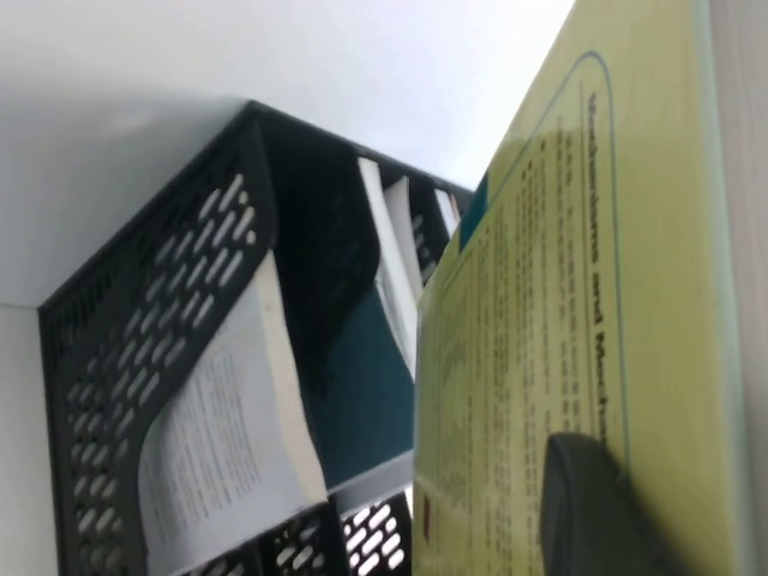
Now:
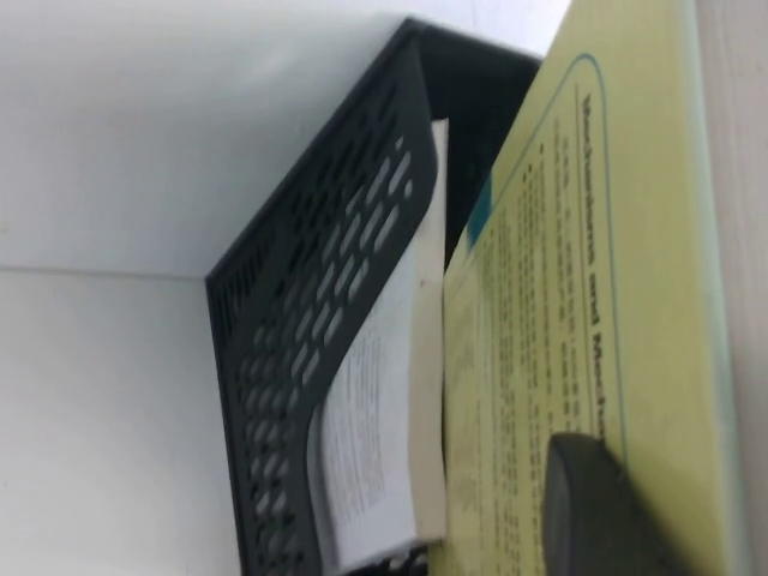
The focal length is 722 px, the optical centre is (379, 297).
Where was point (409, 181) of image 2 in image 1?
[251, 231]
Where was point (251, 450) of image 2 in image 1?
[78, 469]
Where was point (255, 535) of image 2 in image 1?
[75, 550]
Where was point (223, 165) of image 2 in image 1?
[74, 203]
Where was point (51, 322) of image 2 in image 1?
out of view
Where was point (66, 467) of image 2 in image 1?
out of view
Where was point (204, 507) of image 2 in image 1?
[24, 525]
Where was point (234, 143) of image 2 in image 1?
[87, 185]
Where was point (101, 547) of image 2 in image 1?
out of view
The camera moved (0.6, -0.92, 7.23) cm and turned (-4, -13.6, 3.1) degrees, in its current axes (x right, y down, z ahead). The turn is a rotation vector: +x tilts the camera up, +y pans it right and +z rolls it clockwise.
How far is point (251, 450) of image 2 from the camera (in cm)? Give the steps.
Same point in image 1: (78, 469)
Lens distortion: small
Without the rotation = (78, 469) rotated by (4, 13.6, -3.1) degrees = (274, 417)
Parallax in y = 417 − 450 = -33 px
Pixels from centre = 417 − 297 = 120 px
Depth = (focal length × move down − pixels from centre × move ahead) ÷ parallax = (722 × (-0.92) − 120 × 7.23) ÷ (-33) = (-664.24 − 867.6) ÷ (-33) = -1531.84 ÷ (-33) = 46.4 cm
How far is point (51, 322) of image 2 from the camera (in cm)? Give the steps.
Same point in image 1: out of view, so can't triangulate
Depth by eye ≈ 47.7 cm
